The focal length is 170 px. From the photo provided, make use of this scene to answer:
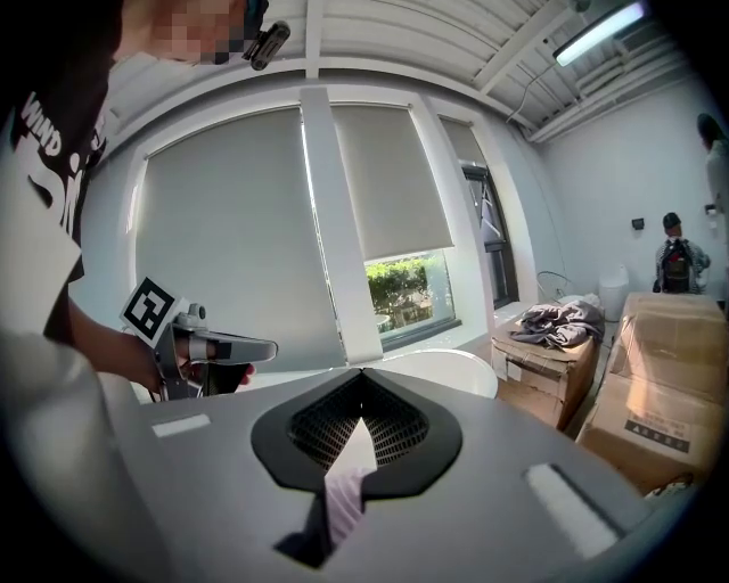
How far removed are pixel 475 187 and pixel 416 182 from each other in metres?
0.87

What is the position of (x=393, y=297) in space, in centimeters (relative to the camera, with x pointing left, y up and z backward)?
(-20.1, -8.8, -132.9)

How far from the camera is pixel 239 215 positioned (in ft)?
2.98

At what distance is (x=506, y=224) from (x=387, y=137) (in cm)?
140.3

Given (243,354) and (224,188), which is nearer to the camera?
(243,354)

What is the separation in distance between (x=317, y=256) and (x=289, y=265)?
175 mm

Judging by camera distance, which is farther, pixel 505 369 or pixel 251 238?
pixel 251 238

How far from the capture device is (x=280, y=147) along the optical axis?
3.128 ft

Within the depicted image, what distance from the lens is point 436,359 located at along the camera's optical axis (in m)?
0.85

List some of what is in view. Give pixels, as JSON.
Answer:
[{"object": "pink strip", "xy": [342, 507]}]

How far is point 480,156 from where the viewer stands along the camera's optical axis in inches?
54.54

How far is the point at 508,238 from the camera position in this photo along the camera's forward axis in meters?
1.44

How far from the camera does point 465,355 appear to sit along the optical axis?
0.76 metres

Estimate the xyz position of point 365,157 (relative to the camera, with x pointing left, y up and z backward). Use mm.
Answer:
(18, 927, -1078)

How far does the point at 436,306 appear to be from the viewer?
1.42 meters

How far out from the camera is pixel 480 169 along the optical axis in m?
1.40

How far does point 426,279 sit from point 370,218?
684mm
